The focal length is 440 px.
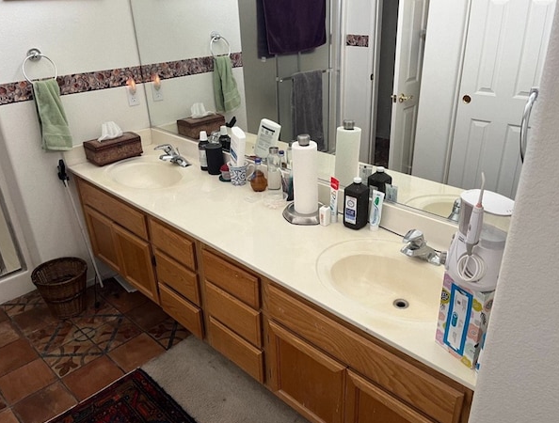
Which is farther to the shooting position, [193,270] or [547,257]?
[193,270]

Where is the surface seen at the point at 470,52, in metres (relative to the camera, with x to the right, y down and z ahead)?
(0.54, -0.45, 1.25)

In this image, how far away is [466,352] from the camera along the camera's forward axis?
994 millimetres

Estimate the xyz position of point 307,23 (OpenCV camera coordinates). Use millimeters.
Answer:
(102, -689, 1634)

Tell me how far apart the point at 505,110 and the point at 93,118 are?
196 centimetres

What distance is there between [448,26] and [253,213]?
3.03ft

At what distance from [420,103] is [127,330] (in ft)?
5.75

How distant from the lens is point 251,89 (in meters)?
1.92

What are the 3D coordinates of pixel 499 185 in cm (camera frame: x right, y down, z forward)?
(65, -8, 131)

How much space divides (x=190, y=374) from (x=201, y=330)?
0.85 feet

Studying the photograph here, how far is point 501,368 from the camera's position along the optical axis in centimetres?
72

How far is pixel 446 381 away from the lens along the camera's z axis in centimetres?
103

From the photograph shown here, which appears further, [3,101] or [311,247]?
[3,101]

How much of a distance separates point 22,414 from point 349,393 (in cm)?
136

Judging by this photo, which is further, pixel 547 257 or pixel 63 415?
pixel 63 415

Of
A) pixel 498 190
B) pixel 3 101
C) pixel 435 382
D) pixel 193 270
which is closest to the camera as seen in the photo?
pixel 435 382

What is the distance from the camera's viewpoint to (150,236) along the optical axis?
1936mm

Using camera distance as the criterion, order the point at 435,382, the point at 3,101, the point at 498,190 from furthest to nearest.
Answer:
the point at 3,101 > the point at 498,190 > the point at 435,382

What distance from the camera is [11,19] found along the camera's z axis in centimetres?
197

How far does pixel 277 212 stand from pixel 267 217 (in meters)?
0.05

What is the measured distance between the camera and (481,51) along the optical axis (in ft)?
4.02

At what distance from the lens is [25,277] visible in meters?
2.52

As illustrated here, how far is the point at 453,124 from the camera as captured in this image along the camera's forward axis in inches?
54.5
